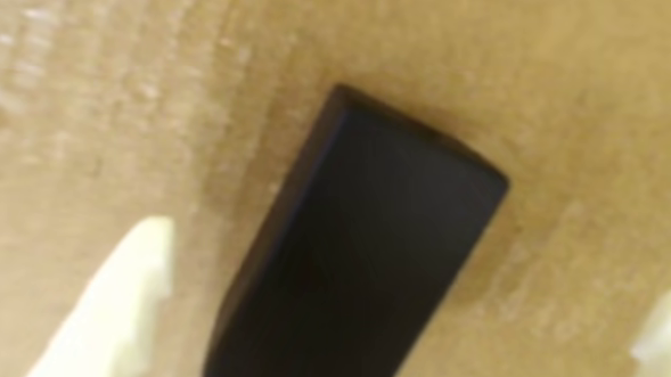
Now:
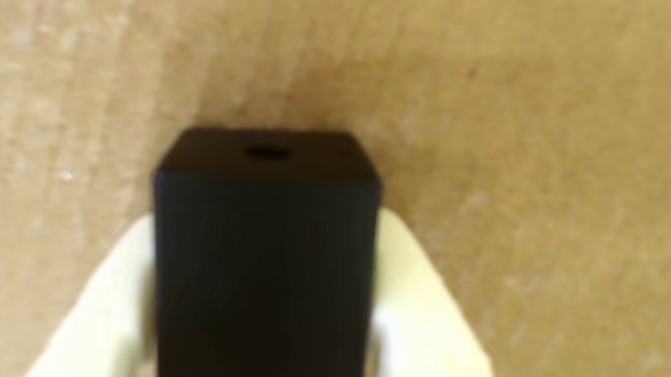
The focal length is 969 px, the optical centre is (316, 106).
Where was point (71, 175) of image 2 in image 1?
[228, 170]
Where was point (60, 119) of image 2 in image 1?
[228, 120]
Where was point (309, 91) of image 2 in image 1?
[441, 108]
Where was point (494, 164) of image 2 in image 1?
[590, 179]
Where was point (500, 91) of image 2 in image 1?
[601, 117]
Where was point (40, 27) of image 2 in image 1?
[221, 41]
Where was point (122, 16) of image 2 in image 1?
[292, 36]
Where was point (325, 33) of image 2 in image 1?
[460, 60]
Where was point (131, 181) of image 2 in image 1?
[281, 176]
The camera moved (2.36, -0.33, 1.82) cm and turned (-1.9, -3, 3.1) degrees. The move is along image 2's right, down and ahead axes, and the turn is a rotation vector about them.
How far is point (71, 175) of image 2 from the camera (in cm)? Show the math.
In image 1: (228, 170)
Lens distortion: small
With the camera's turn undone = (228, 170) rotated by (1.9, 3, -3.1) degrees = (282, 141)
Parallax in x = 282 - 71 = 211 px
Pixels from centre = 282 - 316 = -34 px
Depth = (focal length * move right - pixels from centre * move ahead) / parallax = (969 * 2.36 - (-34) * 1.82) / 211 = (2286.84 - (-61.88)) / 211 = 2348.72 / 211 = 11.1 cm
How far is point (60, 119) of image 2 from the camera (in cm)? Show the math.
In image 1: (228, 120)
Lens distortion: small
With the camera's turn undone = (228, 120) rotated by (1.9, 3, -3.1) degrees = (279, 91)
Parallax in x = 279 - 60 = 219 px
Pixels from centre = 279 - 316 = -37 px
Depth = (focal length * move right - pixels from centre * move ahead) / parallax = (969 * 2.36 - (-37) * 1.82) / 219 = (2286.84 - (-67.34)) / 219 = 2354.18 / 219 = 10.7 cm
